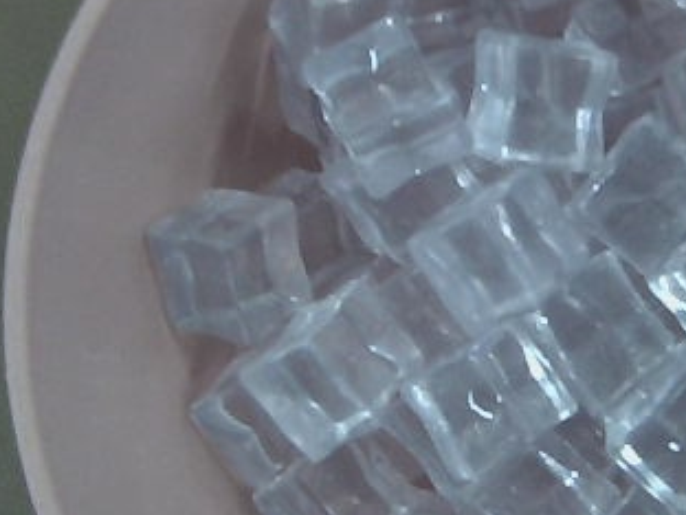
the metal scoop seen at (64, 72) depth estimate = no metal scoop visible
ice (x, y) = (599, 315)
